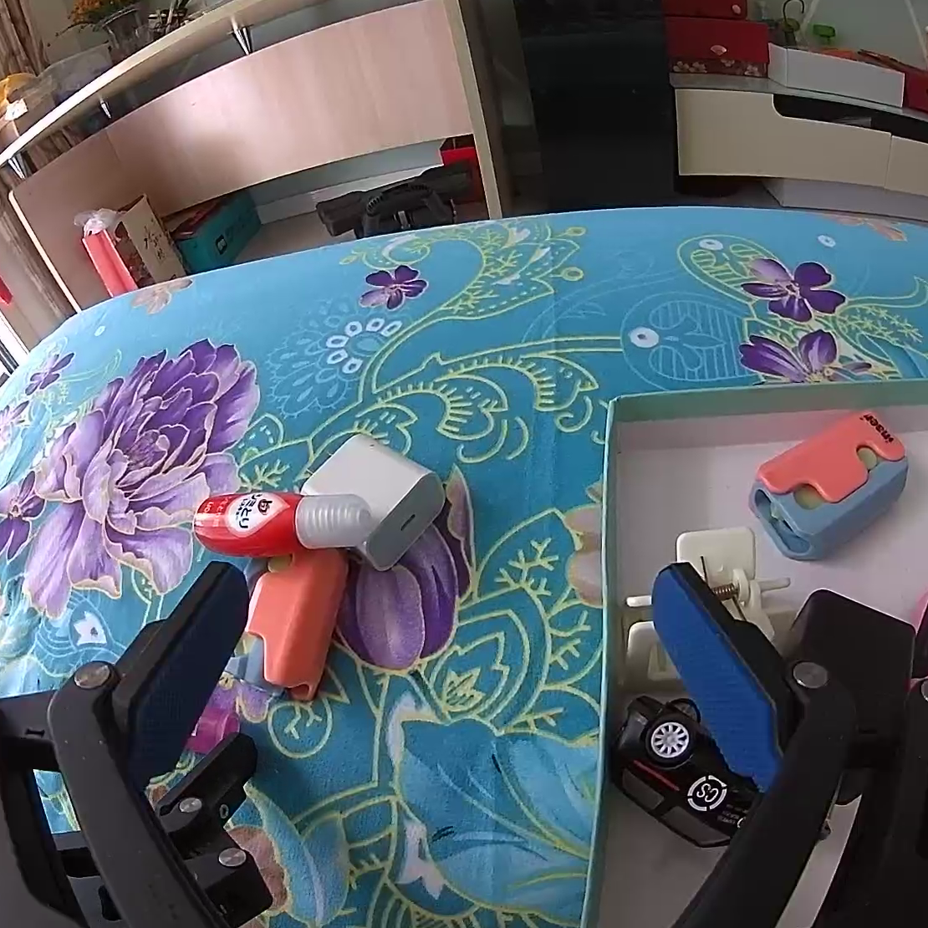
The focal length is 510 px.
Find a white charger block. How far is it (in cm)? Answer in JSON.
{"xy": [405, 497], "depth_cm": 18.7}
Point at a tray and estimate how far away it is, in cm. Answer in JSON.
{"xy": [697, 443], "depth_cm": 19.3}
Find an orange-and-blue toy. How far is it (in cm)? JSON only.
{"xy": [813, 497], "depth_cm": 14.6}
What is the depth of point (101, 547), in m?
0.230
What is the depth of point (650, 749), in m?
0.102
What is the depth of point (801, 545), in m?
0.144
